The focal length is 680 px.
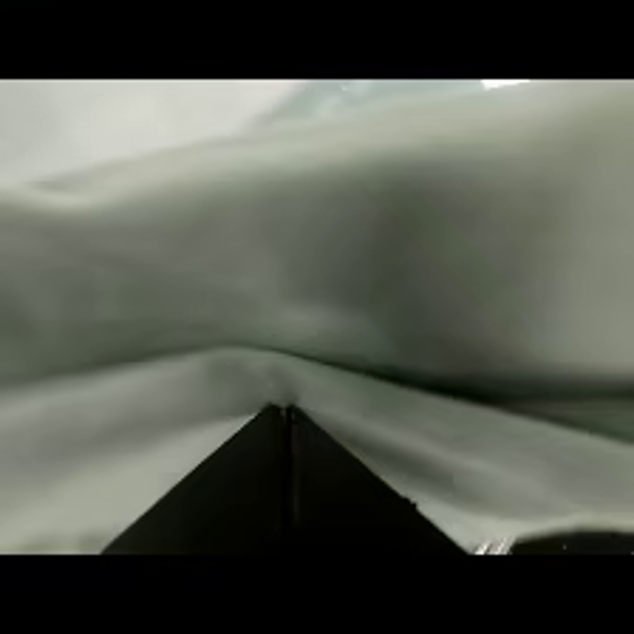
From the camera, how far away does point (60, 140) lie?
223 mm

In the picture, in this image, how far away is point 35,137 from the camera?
0.717 feet

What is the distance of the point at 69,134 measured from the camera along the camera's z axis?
0.22 meters

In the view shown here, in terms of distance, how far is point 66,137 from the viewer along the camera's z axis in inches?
8.80

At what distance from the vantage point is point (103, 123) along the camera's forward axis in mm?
231

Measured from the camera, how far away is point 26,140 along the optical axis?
0.713ft

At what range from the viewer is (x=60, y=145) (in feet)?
0.73

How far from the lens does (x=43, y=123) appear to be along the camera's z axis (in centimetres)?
22.0

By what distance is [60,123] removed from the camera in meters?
0.22
